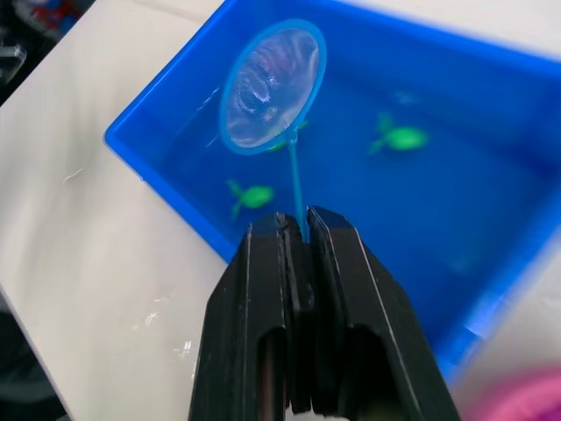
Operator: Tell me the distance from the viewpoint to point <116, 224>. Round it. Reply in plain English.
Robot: The camera depth at point <116, 224> is 37 cm.
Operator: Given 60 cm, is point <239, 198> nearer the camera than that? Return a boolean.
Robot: True
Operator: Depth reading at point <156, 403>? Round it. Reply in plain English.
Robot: Measured from the camera, point <156, 403> is 27 cm away.
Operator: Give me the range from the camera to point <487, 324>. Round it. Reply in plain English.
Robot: In this image, the depth of point <487, 324> is roughly 14 cm.
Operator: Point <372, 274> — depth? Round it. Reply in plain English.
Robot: The image puts point <372, 274> at a depth of 6 cm.
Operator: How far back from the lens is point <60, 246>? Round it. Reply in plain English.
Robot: The z-distance from the camera to point <60, 246> is 39 cm.
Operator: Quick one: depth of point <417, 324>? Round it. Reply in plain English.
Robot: Relative to the camera, point <417, 324> sits at a depth of 6 cm.
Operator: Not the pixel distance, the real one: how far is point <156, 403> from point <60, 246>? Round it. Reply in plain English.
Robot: Measured in 3D, the distance from point <156, 403> to point <60, 246> is 23 cm.
